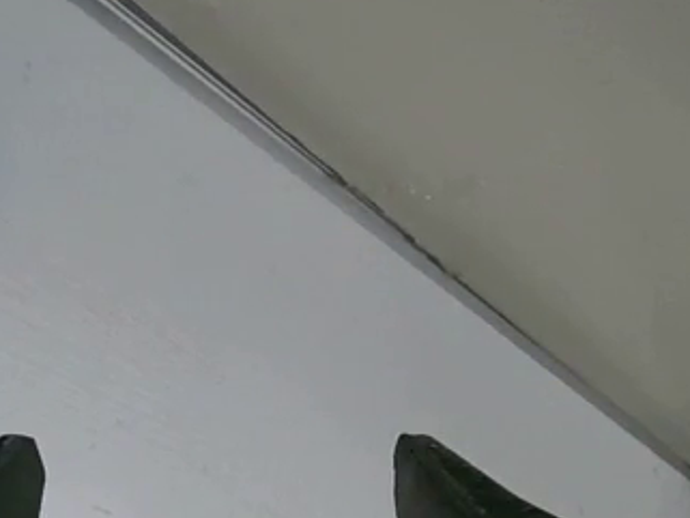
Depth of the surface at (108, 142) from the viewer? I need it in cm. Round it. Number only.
46

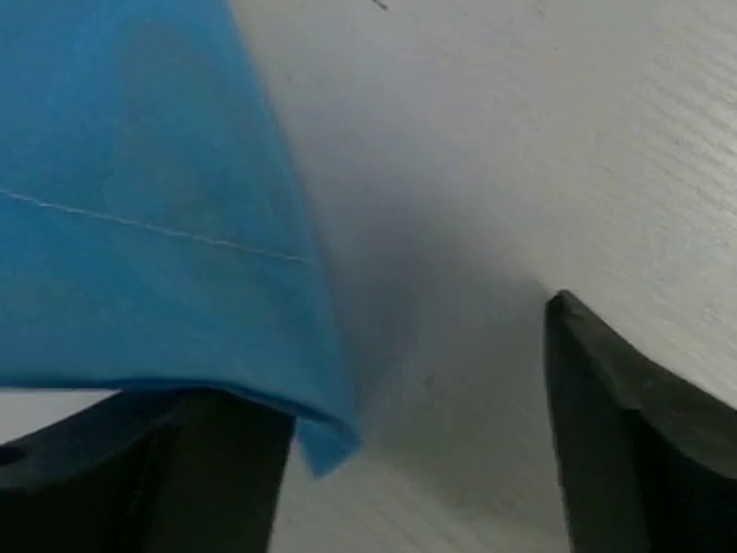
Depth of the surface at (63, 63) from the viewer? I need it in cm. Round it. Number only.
17

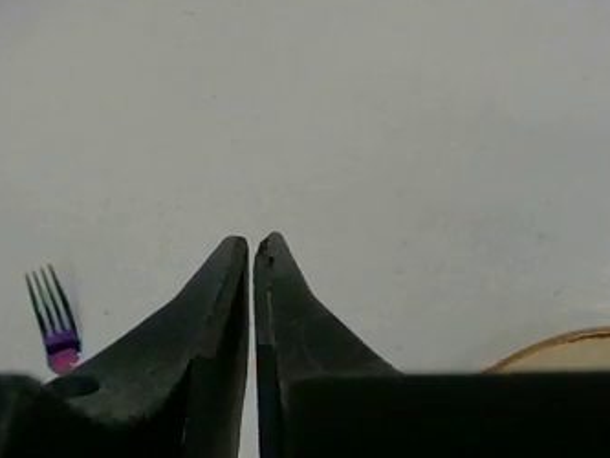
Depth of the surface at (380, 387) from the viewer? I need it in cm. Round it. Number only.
3

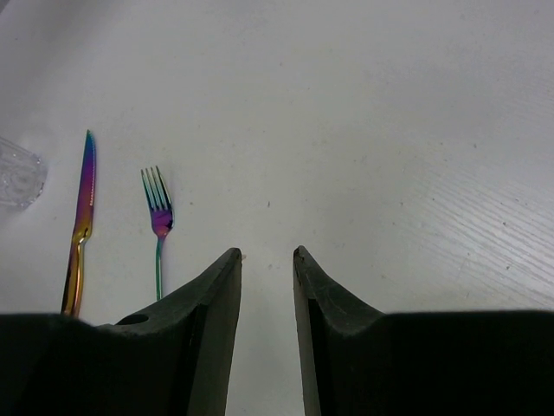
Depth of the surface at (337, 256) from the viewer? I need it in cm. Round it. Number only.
25

